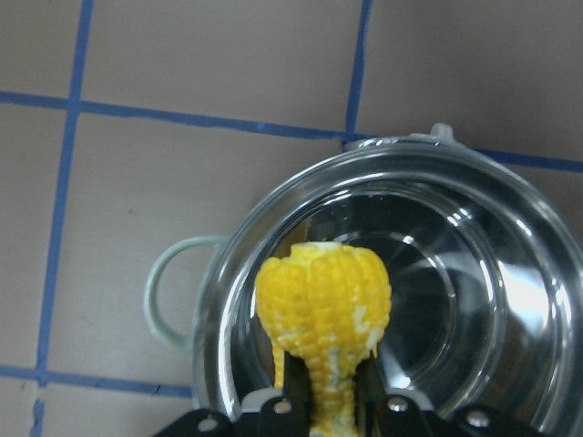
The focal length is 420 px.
the spot at (22, 292) depth: 35.0 cm
the spot at (311, 342) depth estimate: 14.2 cm
distance camera to the spot at (496, 94): 34.5 cm
range to the spot at (112, 271): 34.9 cm
line length the spot at (432, 298) to the spot at (311, 342): 19.7 cm
the spot at (432, 298) distance from viewpoint: 31.2 cm
depth to the spot at (295, 72): 34.5 cm
the spot at (11, 394) distance from viewpoint: 35.1 cm
